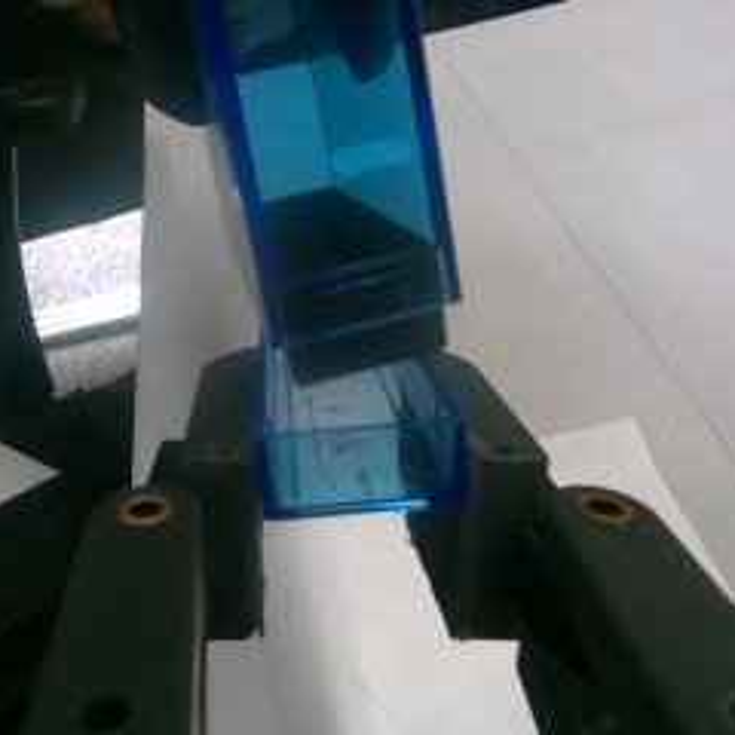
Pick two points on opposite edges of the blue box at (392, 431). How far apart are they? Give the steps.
Real size ~ 2.5 cm
Edges: (255, 431), (467, 431)
Apparent size = 467 - 255 = 212 px
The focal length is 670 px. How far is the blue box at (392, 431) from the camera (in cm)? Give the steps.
Depth = focal length * real size / apparent size = 670 * 2.5 / 212 = 7.9 cm
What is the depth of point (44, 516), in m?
0.28
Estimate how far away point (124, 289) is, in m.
1.37
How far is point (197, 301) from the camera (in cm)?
30.9
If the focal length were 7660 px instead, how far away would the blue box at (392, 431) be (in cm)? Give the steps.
Depth = focal length * real size / apparent size = 7660 * 2.5 / 212 = 90.3 cm
